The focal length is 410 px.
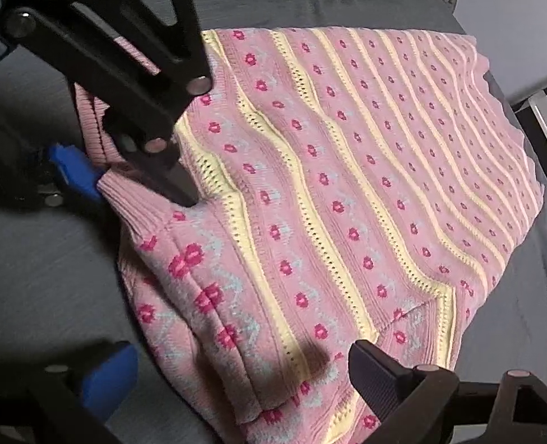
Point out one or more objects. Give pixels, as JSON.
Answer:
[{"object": "sweater", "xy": [348, 173]}]

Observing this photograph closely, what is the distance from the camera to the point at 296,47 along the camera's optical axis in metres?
0.249

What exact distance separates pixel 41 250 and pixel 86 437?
104 millimetres

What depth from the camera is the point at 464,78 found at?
42.0 cm

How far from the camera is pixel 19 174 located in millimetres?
113

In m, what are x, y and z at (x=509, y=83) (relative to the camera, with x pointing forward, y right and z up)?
(1.402, 0.930, 0.552)

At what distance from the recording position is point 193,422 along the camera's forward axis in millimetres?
157

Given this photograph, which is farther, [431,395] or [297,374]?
[297,374]

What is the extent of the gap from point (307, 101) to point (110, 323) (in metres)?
0.166

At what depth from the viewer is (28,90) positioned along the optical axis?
159 mm

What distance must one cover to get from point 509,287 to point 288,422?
0.308 m

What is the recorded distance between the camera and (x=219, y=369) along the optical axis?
6.00 inches

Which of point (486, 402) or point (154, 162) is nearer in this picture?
point (486, 402)

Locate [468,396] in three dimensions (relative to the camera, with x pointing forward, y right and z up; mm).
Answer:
(83, 45, -39)

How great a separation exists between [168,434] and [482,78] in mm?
531

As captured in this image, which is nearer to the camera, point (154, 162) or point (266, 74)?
point (154, 162)

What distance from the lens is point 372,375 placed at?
4.49 inches

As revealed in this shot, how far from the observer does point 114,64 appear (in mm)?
103
